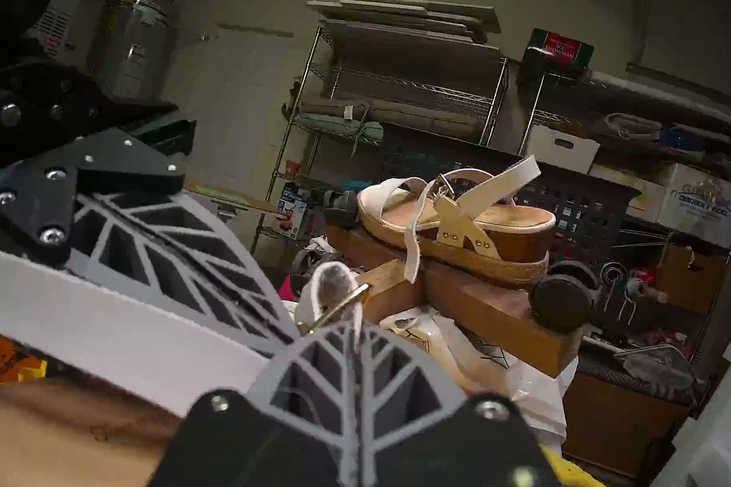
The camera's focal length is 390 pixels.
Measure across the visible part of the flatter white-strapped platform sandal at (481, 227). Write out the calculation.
Physical size ≈ 17.0 cm
Edges: (386, 243), (554, 216)
Apparent size = sqrt((554 - 386)^2 + (243 - 216)^2) = 170 px
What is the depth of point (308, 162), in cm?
286.9
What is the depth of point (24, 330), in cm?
7.9
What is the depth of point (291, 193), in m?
2.60
